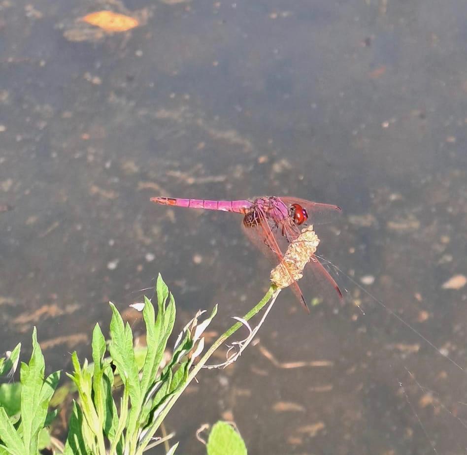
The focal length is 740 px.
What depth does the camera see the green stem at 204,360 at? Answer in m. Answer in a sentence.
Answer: Its depth is about 0.149 m.
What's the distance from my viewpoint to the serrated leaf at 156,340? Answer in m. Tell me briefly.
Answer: 0.147 m or so.
